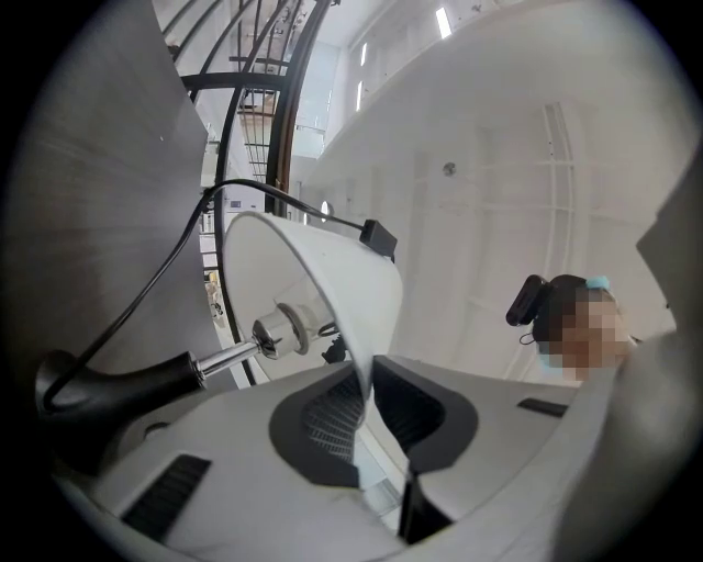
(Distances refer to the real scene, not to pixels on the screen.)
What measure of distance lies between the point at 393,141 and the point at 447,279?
9.505ft

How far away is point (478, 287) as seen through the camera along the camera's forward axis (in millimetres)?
2317

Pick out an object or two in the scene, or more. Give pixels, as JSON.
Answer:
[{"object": "white shade", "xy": [330, 290]}]

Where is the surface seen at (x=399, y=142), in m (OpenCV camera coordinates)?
(0.858, -2.653, 2.592)

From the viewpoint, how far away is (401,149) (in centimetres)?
266.5

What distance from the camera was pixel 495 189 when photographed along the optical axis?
1.77 meters

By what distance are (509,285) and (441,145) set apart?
2.46 metres

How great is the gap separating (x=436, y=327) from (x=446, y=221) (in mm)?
2095

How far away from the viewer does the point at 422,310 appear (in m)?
3.41

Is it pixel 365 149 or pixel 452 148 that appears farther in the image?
pixel 365 149

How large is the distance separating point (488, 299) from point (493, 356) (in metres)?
0.95

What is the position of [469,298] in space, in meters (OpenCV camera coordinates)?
(1.950, 0.323, 2.471)

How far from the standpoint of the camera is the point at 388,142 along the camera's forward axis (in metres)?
2.76

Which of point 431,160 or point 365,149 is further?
point 365,149

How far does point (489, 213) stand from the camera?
1.97m

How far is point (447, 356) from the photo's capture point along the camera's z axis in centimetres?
289.4

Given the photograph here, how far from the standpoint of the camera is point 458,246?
8.311 feet

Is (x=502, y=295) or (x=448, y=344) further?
(x=448, y=344)
